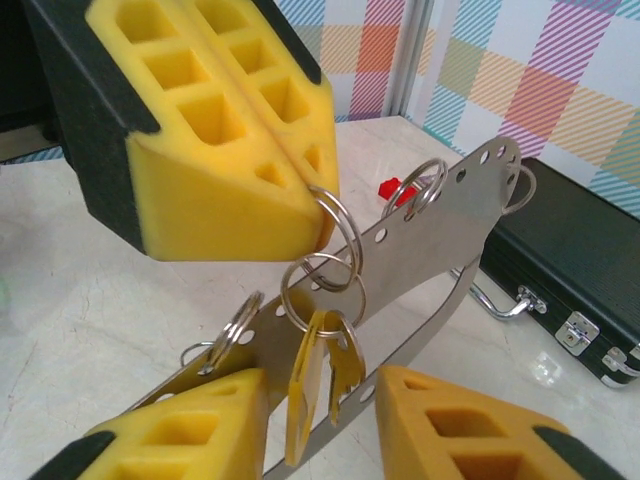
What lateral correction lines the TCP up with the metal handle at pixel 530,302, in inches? Probably 8.6 in to the right.
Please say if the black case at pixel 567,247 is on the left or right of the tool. right
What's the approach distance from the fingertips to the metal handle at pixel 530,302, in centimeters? 26.6 cm or so.
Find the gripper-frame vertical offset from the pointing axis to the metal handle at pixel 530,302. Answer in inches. Move the gripper 6.3 in down.
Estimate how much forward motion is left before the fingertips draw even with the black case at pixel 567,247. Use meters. Something like 0.305 m.
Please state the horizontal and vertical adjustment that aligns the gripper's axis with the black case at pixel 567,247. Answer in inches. Move the gripper 10.5 in to the right and 4.6 in down.
